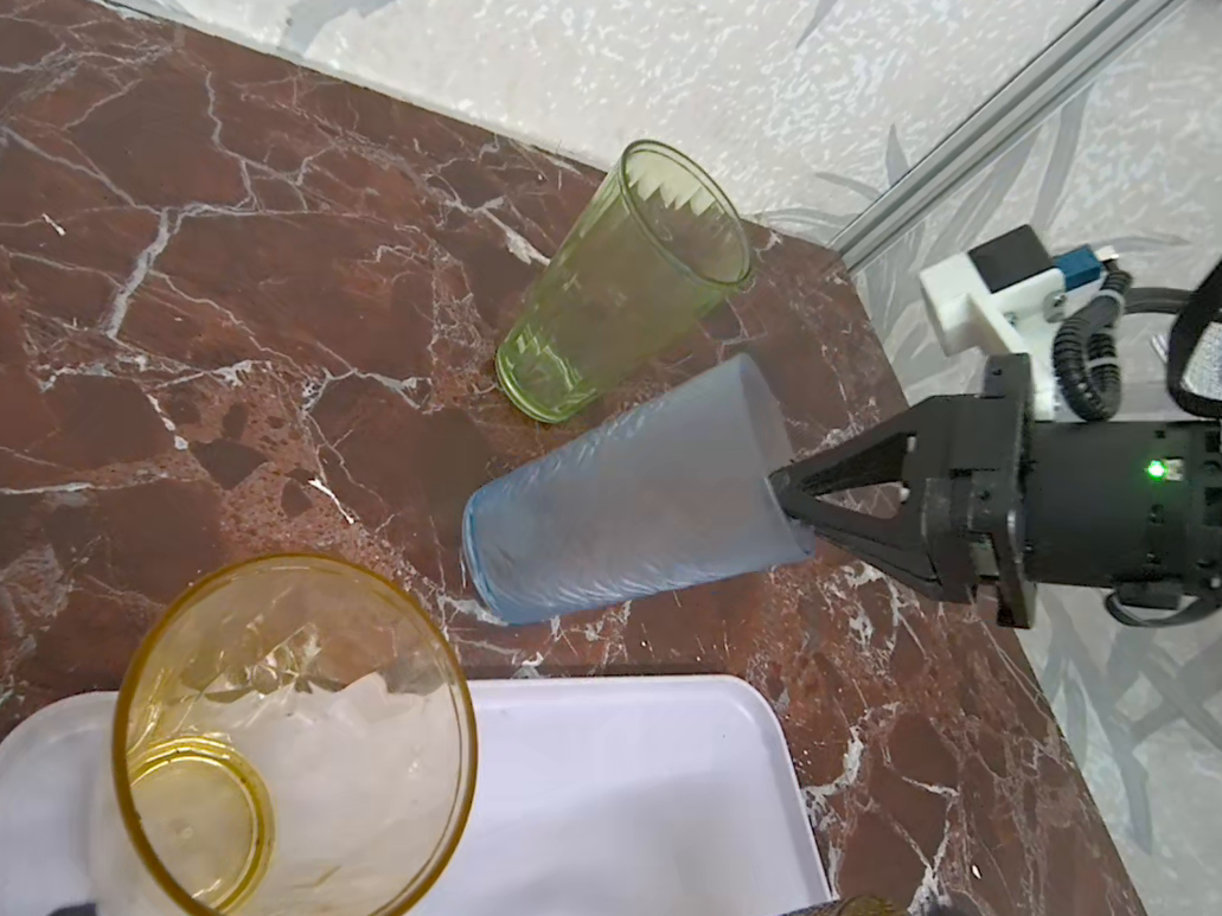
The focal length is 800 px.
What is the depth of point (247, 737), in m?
0.306
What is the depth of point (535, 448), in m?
0.468
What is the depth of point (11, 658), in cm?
28.0
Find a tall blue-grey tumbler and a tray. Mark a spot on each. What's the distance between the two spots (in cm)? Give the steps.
Tall blue-grey tumbler: at (628, 543), depth ≈ 35.0 cm
Tray: at (635, 844), depth ≈ 38.3 cm
Gap across the image ≈ 13.6 cm
Depth gap = 38.3 − 35.0 = 3.3 cm
Straight-line distance = √(gap across the image² + depth gap²) = √(13.6² + 3.3²) = 14.0 cm
